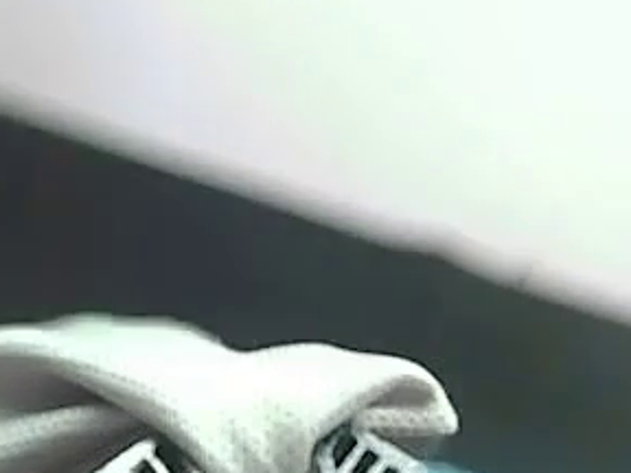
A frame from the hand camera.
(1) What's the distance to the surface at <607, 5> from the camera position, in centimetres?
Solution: 46.0 centimetres
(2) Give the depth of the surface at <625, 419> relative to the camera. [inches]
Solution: 20.0 inches
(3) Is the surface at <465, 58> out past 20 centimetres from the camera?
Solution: yes
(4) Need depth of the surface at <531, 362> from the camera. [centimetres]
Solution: 51.6 centimetres
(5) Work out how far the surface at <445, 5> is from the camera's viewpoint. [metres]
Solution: 0.474 metres
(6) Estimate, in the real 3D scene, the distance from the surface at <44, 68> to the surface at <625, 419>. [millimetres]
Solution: 355 millimetres
